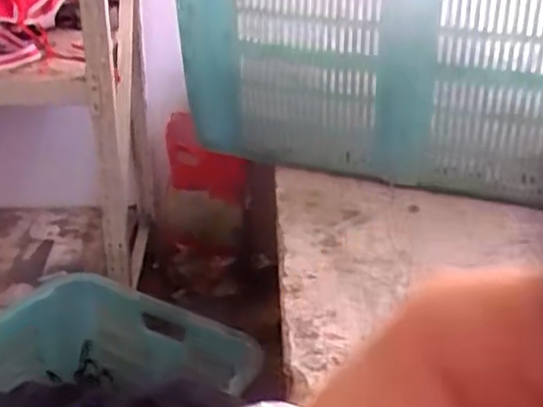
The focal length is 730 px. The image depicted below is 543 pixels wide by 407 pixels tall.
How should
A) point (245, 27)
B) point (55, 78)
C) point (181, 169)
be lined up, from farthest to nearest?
point (181, 169)
point (55, 78)
point (245, 27)

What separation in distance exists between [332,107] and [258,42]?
13.2cm

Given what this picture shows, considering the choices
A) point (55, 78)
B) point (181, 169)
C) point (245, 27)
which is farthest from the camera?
point (181, 169)

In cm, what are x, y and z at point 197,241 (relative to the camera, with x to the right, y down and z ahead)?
(-23.7, 12.0, 231.5)

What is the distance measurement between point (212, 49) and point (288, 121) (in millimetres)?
145

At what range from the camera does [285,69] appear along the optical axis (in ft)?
3.170

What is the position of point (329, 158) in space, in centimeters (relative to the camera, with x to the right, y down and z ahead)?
(8.2, -6.4, 103.8)

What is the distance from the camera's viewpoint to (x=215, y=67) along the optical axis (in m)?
1.013

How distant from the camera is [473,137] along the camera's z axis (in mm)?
937

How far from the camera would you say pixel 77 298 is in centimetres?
155.8

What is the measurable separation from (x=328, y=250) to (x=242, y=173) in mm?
1107

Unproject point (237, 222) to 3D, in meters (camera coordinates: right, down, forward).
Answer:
(-0.101, 0.057, 2.170)

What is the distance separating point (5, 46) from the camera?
1657 millimetres

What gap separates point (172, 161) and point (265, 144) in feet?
3.660

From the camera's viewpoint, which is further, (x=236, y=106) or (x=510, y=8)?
(x=236, y=106)

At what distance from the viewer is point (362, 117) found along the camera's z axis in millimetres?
969

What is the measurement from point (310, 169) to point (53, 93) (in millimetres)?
748

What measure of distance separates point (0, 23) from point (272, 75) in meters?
0.959

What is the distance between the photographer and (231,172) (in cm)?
197.2

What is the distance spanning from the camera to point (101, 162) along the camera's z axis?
164.9 cm

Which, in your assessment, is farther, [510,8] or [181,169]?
[181,169]

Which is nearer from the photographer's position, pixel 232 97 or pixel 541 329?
pixel 541 329

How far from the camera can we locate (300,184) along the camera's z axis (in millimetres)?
1031
